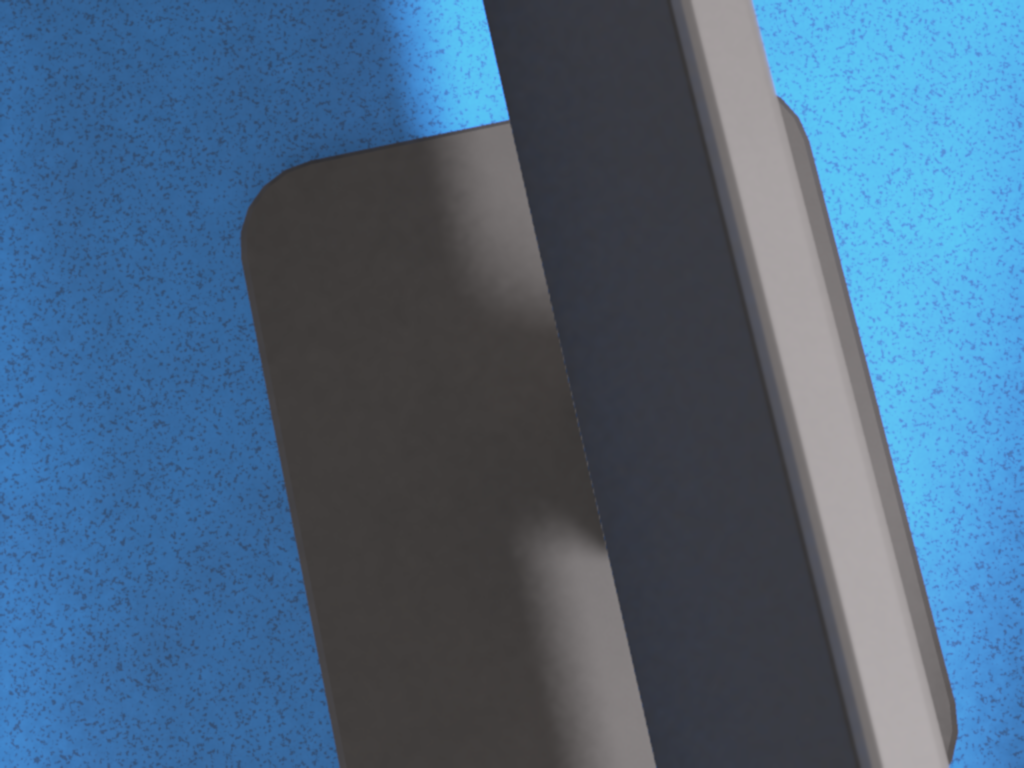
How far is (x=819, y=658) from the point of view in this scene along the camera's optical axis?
0.927ft

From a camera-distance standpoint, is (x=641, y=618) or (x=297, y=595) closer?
(x=641, y=618)

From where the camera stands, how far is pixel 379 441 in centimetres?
70.6

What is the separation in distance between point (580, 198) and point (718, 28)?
0.20m

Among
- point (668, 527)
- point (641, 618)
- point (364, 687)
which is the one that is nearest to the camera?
point (668, 527)

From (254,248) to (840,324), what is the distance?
0.560 feet

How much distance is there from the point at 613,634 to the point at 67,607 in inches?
6.11

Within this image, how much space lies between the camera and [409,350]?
712mm

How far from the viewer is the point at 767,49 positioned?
0.74 metres

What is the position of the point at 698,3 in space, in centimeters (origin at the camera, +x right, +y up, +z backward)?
(2.1, 4.4, -28.5)

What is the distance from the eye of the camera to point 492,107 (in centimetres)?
74.2

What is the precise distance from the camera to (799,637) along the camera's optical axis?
296 mm

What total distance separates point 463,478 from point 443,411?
0.067ft

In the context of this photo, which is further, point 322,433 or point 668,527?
point 322,433

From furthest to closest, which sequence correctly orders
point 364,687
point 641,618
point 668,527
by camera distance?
point 364,687 > point 641,618 > point 668,527

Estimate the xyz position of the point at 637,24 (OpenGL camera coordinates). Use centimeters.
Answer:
(1.7, 4.8, -32.9)

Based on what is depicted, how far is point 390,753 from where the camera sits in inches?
26.89

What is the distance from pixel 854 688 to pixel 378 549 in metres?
0.44

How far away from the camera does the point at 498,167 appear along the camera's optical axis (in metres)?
0.73

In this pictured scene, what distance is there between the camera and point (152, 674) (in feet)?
2.30

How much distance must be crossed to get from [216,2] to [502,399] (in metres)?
0.15

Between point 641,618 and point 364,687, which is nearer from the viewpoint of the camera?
point 641,618

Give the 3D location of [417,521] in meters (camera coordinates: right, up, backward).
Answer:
(-0.027, -0.039, -0.700)
